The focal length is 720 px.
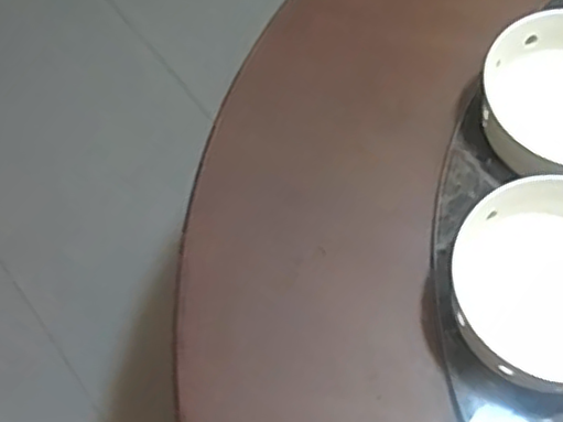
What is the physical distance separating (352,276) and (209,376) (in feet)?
0.69

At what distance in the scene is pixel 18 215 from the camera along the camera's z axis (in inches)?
63.63

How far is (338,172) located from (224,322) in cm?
29.0

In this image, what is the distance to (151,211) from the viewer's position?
69.64 inches

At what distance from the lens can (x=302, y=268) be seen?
867 mm

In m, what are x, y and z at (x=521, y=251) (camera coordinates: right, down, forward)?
(0.268, 0.046, 0.780)

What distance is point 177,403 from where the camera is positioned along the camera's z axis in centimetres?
78.7

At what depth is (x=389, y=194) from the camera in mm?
1006

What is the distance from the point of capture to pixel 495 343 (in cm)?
71.3

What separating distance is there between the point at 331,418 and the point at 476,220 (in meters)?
0.27

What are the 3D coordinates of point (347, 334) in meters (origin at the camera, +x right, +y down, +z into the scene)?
(0.076, 0.142, 0.812)

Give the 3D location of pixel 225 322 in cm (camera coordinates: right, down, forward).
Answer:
(-6.2, 12.8, 82.0)

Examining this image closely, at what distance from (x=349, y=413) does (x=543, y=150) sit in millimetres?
378

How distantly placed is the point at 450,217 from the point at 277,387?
28.2cm

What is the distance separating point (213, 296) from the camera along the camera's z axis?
2.739 feet

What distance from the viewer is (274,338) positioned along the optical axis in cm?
80.7

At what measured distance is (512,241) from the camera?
2.573 ft
